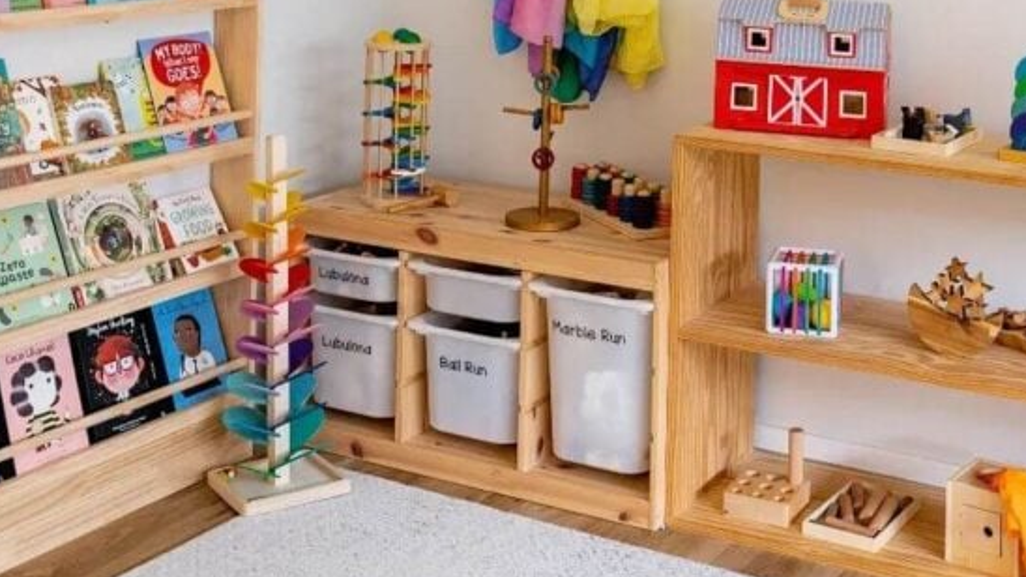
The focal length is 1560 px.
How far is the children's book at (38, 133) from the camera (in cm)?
292.2
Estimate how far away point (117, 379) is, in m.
3.076
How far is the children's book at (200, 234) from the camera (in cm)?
322.9
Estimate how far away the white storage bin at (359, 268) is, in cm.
339.1
